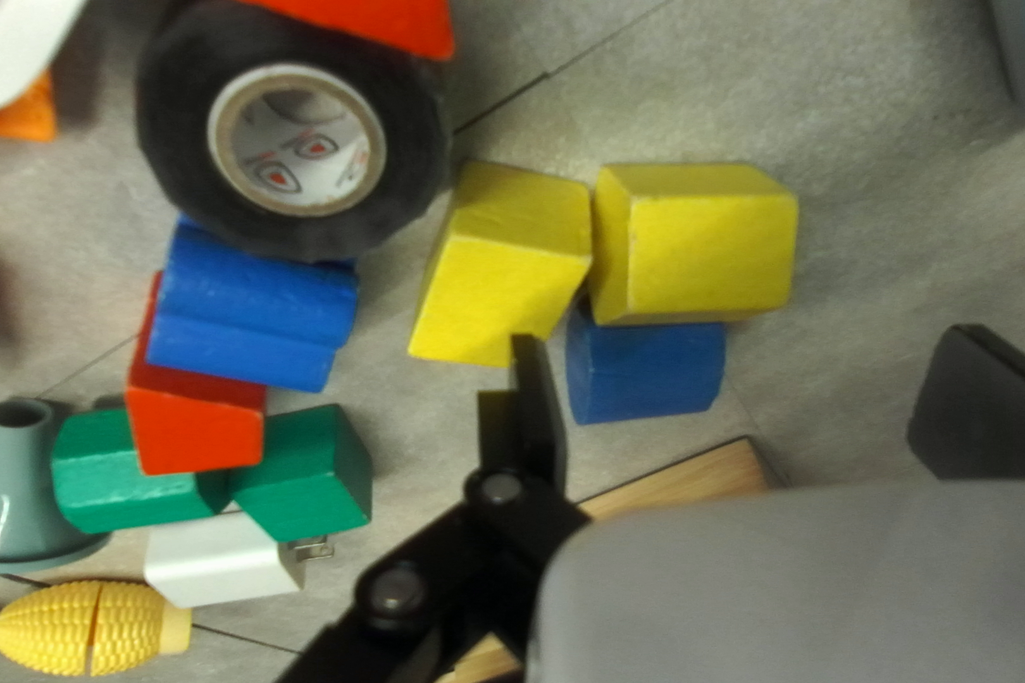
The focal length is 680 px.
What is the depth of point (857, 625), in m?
0.067
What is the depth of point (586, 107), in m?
0.156
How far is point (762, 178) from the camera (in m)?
0.163
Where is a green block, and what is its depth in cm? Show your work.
Pixel: (300, 492)
Edge pixels: (231, 489), (370, 461)
Size in the image = √((370 - 231)² + (489 - 461)²) = 142 px
True size ≈ 4.9 cm
Distance = focal length × true size / size in the image = 680 × 4.9 / 142 = 23.5 cm
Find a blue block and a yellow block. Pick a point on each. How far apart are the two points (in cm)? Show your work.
Blue block: pixel (254, 313), depth ≈ 14.6 cm
Yellow block: pixel (512, 252), depth ≈ 14.7 cm
Offset in the image plane ≈ 5.7 cm
Depth offset = 14.7 - 14.6 = 0.1 cm
Total distance = √(offset in the image plane² + depth offset²) = √(5.7² + 0.1²) = 5.7 cm
